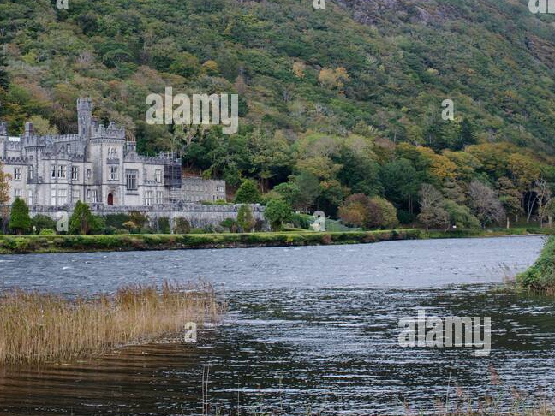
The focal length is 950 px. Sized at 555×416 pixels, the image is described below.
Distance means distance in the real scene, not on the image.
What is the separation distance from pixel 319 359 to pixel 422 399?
234 inches

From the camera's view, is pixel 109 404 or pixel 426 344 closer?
pixel 109 404

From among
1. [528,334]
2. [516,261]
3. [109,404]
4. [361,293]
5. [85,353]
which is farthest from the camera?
[516,261]

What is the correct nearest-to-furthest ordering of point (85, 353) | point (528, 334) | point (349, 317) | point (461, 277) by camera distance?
point (85, 353) < point (528, 334) < point (349, 317) < point (461, 277)

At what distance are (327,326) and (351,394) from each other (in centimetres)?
1212

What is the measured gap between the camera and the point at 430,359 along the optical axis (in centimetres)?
2524

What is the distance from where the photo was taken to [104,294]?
1234 inches

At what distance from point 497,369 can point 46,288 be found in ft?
80.4

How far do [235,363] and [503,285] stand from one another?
87.2 ft

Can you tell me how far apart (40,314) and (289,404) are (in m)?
8.99

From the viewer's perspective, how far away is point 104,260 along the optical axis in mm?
67573

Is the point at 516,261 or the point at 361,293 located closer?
the point at 361,293

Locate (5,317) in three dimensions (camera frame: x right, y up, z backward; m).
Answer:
(-6.92, -2.79, -23.83)

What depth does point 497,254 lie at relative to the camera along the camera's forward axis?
78393 mm

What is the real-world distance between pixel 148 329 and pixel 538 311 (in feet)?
50.8

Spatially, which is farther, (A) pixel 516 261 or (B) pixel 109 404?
(A) pixel 516 261

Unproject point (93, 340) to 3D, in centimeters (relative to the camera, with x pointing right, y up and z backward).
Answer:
(-493, -355, -2534)

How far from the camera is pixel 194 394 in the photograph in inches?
775

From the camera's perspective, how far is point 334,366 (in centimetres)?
2380

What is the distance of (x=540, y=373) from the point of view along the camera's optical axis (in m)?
22.6

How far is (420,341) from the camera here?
28257 mm

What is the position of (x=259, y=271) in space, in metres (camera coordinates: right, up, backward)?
(-1.12, -3.92, -59.02)

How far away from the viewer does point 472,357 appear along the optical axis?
25.8 metres
